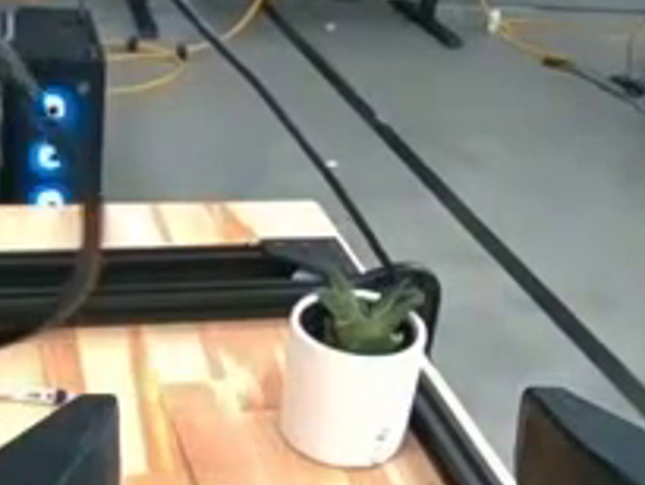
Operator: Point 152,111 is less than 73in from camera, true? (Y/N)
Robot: N
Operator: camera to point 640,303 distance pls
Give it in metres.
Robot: 2.669m
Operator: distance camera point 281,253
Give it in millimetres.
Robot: 746mm
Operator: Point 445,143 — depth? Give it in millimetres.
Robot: 3502mm
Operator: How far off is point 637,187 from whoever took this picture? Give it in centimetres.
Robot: 338.0cm
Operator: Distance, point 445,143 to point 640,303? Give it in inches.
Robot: 41.2in
